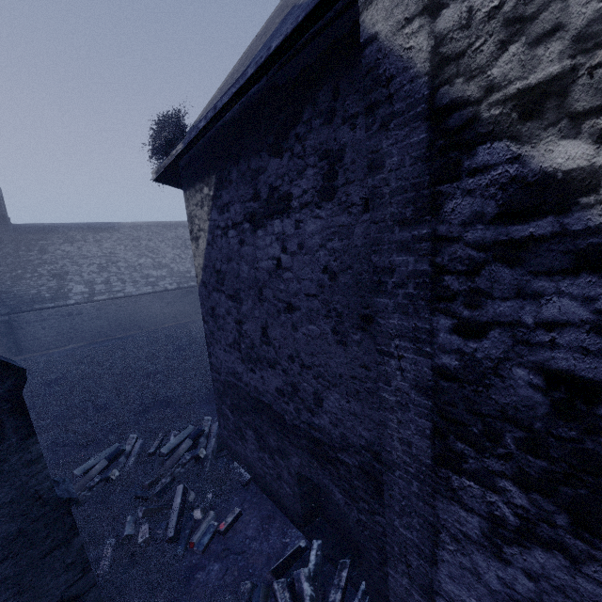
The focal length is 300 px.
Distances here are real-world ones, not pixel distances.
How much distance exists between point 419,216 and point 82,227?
31803 millimetres

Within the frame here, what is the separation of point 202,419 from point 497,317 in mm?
9359

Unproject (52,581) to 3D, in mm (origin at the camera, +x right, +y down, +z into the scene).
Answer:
(-3129, 3531, 3785)

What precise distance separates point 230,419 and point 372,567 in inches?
164

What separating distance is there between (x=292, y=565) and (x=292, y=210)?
5.56 m

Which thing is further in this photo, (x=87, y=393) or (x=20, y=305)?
(x=20, y=305)

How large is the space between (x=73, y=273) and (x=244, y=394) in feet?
76.4

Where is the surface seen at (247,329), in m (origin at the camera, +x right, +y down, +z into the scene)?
(-0.99, 0.53, 5.58)

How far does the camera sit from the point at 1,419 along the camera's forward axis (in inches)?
132

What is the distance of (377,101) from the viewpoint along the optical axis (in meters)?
1.94

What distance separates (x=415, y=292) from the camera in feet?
6.45

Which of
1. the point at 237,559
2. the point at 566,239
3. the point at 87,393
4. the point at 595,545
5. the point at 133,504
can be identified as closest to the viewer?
the point at 566,239

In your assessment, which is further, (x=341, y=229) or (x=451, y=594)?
(x=341, y=229)

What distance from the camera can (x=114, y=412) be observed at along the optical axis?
1001 centimetres

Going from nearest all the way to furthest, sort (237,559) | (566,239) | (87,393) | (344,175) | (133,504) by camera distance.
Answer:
1. (566,239)
2. (344,175)
3. (237,559)
4. (133,504)
5. (87,393)

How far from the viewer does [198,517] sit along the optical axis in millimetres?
5871

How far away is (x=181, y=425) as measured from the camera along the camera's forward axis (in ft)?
29.2

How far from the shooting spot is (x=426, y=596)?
236 centimetres

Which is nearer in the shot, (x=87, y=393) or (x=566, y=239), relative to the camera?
(x=566, y=239)

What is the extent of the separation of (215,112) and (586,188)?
3978 mm

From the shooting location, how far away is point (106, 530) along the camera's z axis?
223 inches

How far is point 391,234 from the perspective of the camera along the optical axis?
203 centimetres

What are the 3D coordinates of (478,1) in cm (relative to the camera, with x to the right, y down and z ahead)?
(84, -142, 143)
